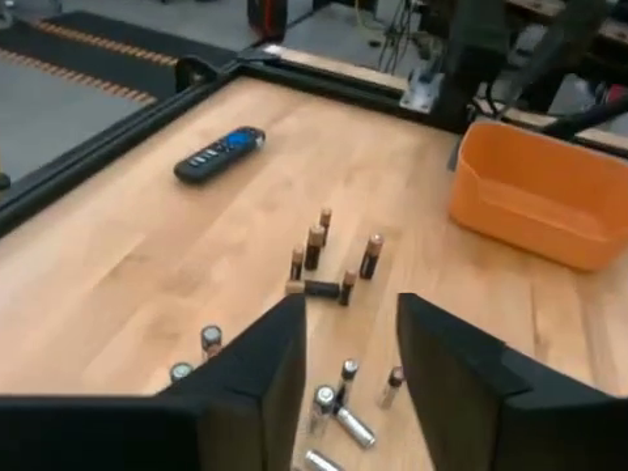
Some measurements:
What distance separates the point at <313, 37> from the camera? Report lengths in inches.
147.8 inches.
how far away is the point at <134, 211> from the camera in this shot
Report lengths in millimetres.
454 millimetres.
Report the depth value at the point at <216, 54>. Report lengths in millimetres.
3173 millimetres.
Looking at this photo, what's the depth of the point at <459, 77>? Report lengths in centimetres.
64.1 centimetres.
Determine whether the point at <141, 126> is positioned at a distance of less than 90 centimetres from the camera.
Yes.
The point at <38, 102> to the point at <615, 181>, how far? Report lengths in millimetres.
2717 millimetres.
